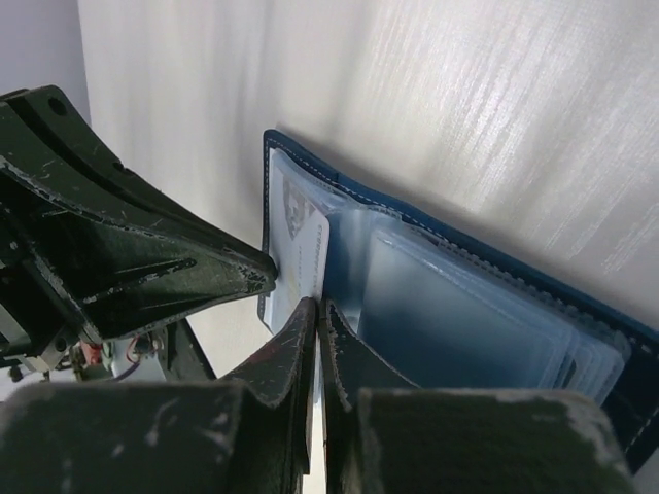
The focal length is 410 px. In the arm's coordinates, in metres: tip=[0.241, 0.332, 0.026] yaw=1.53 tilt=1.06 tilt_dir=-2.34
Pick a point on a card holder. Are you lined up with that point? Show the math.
Card holder: pixel (394, 257)
Spot straight below the gripper: (346, 297)
Offset right in the image ≈ 0.033 m
Offset up in the image ≈ 0.024 m
Image right, in the arm's axes = (cos(yaw), sin(yaw)) = (cos(1.53), sin(1.53)) = (0.041, 0.999)
Image up, in the arm's axes = (-sin(yaw), cos(yaw)) = (-0.999, 0.041)
Move = offset right * image right + offset up * image up = 0.033 * (0.041, 0.999) + 0.024 * (-0.999, 0.041) = (-0.023, 0.034) m
Target = tip + move = (0.241, 0.332) + (-0.023, 0.034) = (0.218, 0.366) m
Length of the move = sqrt((-0.023)^2 + 0.034^2) = 0.041 m
Lined up (within 0.02 m)? 0.041 >= 0.02, so no
